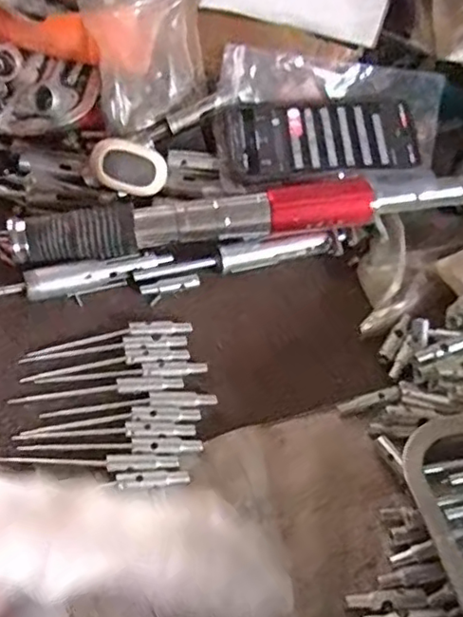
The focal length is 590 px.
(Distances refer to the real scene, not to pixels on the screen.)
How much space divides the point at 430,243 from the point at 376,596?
310 millimetres

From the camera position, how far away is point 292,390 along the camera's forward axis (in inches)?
18.53

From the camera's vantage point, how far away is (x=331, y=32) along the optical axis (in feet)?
1.893

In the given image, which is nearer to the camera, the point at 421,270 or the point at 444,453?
the point at 444,453

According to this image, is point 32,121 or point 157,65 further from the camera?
point 157,65

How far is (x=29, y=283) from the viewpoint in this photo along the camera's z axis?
0.457m

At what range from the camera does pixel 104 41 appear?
51.4cm

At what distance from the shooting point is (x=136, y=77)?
0.547 m

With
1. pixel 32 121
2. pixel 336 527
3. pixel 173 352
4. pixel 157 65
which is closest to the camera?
pixel 336 527

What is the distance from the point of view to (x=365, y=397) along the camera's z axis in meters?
0.463

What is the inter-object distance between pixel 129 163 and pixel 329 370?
0.778ft

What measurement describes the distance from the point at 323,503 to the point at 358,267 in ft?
0.714

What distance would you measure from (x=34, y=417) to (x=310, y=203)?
0.923 feet

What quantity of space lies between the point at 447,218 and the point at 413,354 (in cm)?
15.6

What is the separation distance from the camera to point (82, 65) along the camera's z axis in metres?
0.557

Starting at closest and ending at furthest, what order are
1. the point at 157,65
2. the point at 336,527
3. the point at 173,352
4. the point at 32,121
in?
1. the point at 336,527
2. the point at 173,352
3. the point at 32,121
4. the point at 157,65

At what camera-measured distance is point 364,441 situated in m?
0.445

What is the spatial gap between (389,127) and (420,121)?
28mm

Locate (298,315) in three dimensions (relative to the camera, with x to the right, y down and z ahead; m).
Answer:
(0.054, 0.008, 0.510)

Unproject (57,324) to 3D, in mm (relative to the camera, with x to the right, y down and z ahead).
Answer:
(-144, 13, 465)

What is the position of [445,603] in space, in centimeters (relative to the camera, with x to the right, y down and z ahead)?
(13.4, 18.9, 38.2)

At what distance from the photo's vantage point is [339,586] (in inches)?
14.98

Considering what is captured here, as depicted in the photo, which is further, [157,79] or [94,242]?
[157,79]
